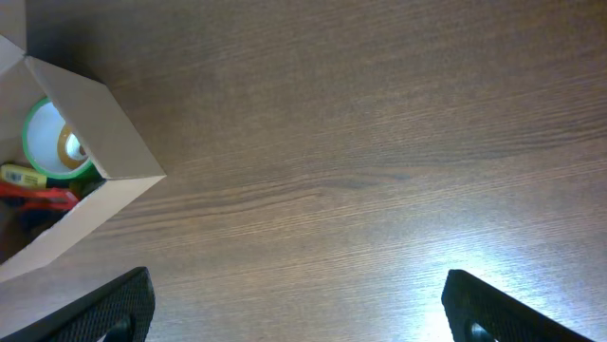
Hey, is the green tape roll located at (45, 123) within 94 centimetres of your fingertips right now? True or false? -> True
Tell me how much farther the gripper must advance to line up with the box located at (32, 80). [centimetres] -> 23 centimetres
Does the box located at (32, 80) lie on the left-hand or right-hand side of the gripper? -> Left
